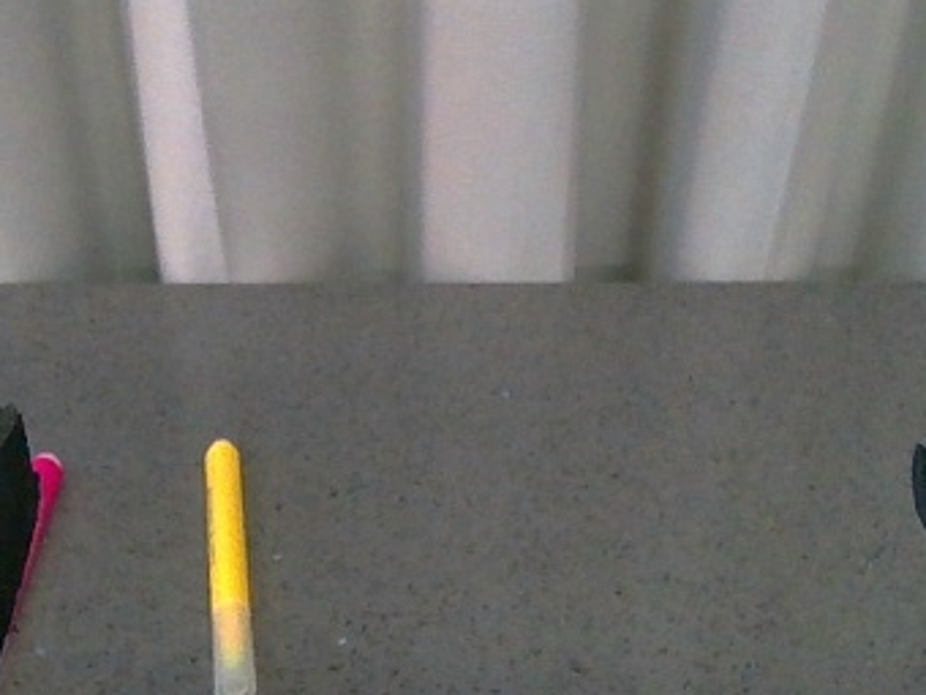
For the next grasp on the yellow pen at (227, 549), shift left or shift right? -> left
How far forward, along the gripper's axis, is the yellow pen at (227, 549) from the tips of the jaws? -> ~24.6 centimetres
